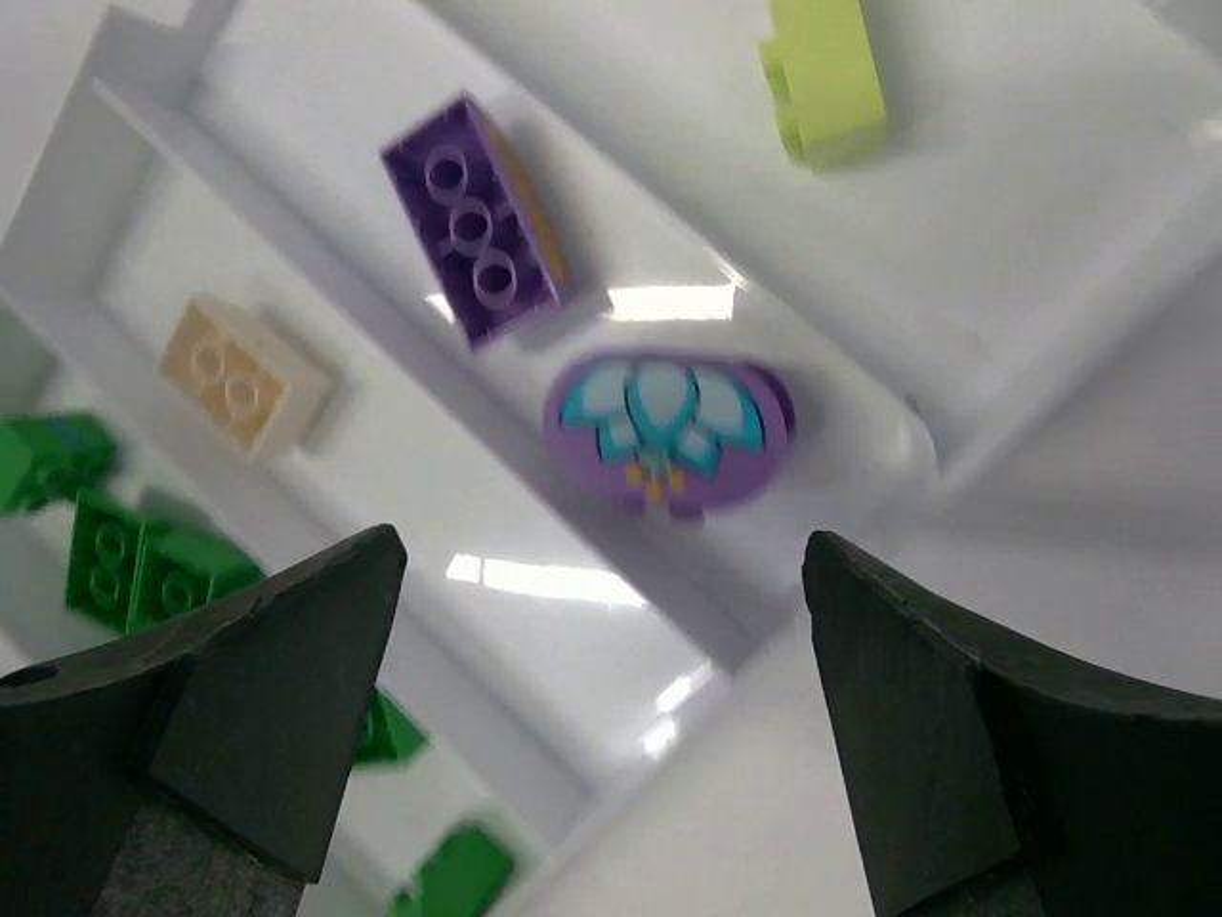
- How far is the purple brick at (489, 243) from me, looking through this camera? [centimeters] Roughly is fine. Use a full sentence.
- In this image, the depth of the purple brick at (489, 243) is roughly 20 centimeters.
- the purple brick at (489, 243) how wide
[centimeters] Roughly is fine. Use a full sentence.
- The estimated width of the purple brick at (489, 243) is 3 centimeters.
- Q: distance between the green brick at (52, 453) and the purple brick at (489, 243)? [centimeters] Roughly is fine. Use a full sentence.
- In the real scene, the green brick at (52, 453) and the purple brick at (489, 243) are separated by 18 centimeters, point to point.
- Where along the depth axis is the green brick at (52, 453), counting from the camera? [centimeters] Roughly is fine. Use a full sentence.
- From the viewpoint of this photo, the green brick at (52, 453) is 26 centimeters away.
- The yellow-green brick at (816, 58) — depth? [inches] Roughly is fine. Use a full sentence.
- Relative to the camera, the yellow-green brick at (816, 58) sits at a depth of 7 inches.
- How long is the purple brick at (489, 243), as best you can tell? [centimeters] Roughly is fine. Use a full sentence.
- The span of the purple brick at (489, 243) along its longest direction is 6 centimeters.
